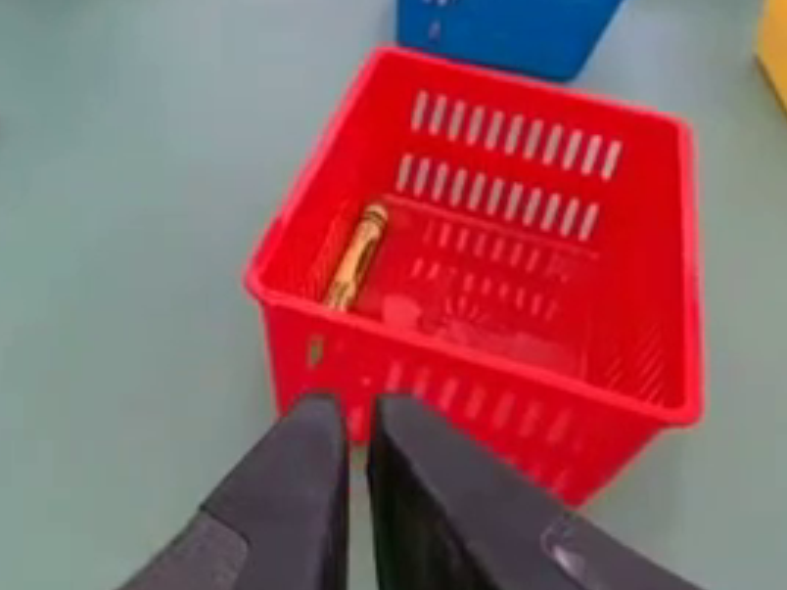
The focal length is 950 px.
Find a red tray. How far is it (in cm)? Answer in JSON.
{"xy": [497, 371], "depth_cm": 23.1}
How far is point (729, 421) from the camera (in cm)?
30.4
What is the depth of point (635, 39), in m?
0.529
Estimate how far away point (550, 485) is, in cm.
26.0
